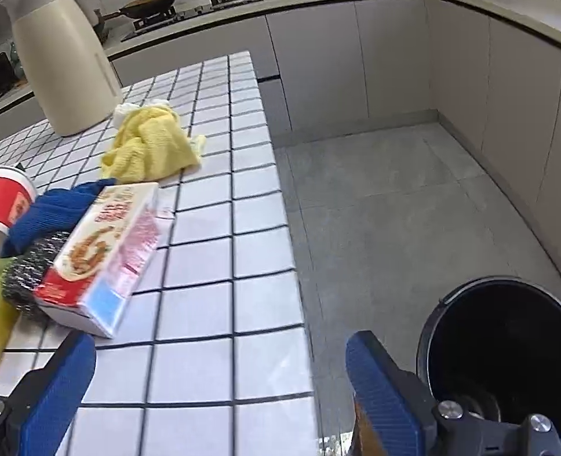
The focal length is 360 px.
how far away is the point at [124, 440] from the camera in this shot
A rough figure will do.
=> ~14 centimeters.
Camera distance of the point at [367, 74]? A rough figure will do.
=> ~166 centimeters.
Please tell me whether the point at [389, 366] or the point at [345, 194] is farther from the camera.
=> The point at [345, 194].
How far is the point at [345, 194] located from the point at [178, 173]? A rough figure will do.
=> ~132 centimeters.
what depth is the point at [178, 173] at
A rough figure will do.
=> ~30 centimeters.
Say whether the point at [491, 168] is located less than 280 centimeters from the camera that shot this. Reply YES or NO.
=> YES.
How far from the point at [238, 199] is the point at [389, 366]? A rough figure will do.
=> ~19 centimeters.
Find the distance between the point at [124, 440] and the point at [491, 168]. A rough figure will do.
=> ~173 centimeters.
